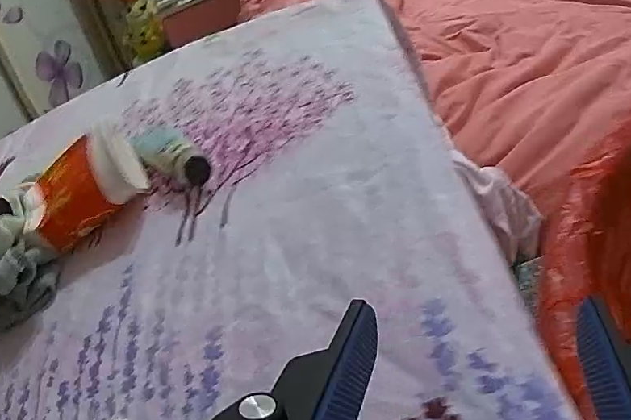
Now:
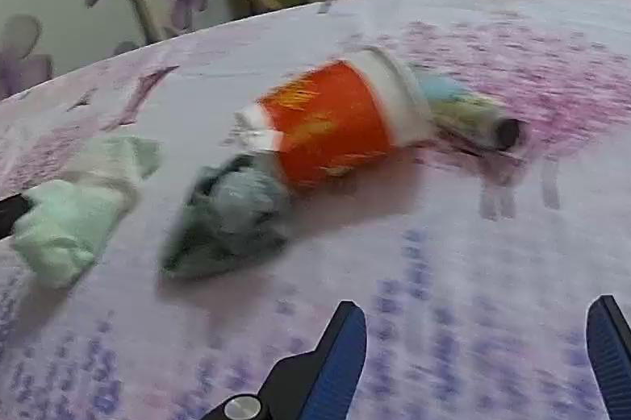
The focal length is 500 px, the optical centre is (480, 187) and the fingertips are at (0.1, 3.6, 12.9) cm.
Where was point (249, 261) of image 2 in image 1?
[35, 309]
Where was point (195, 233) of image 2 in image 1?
out of view
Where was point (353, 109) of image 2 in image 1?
[81, 180]
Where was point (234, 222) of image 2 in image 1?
[5, 286]
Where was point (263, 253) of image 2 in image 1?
[41, 302]
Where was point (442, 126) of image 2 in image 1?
[161, 173]
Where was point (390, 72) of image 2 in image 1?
[101, 144]
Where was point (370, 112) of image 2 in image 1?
[90, 180]
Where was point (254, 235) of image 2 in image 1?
[31, 290]
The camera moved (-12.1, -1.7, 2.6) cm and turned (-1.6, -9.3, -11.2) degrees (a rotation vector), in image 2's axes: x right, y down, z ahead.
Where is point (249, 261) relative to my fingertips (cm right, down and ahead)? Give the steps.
Match in image 1: (35, 309)
Lens distortion: too large to triangulate
Depth ≈ 20.4 cm
Right of the camera ≈ -10.3 cm
Down from the camera ≈ 3.3 cm
From the fingertips = (right, down, depth) − fingertips = (-10.3, 3.3, 20.4) − (0.1, 3.6, 12.9) = (-10.4, -0.3, 7.5) cm
Between the fingers? no
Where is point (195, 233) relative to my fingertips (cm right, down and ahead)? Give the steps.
Match in image 1: out of view, so can't triangulate
Depth ≈ 19.7 cm
Right of the camera ≈ -12.7 cm
Down from the camera ≈ 2.1 cm
From the fingertips = (right, down, depth) − fingertips = (-12.7, 2.1, 19.7) − (0.1, 3.6, 12.9) = (-12.8, -1.5, 6.8) cm
Between the fingers? no
